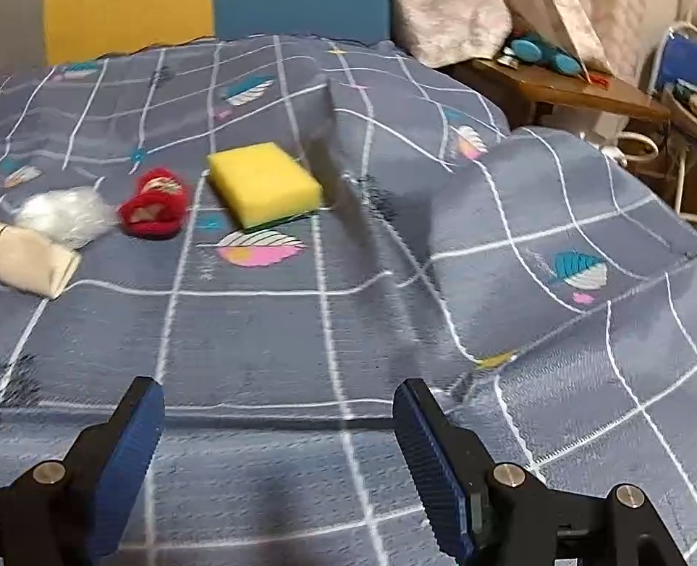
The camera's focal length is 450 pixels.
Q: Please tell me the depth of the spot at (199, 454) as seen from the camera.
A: 0.208 metres
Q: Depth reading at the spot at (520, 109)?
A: 0.779 metres
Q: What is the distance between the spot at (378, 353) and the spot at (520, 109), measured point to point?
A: 0.709 metres
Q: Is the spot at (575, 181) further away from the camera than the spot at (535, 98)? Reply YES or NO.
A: NO
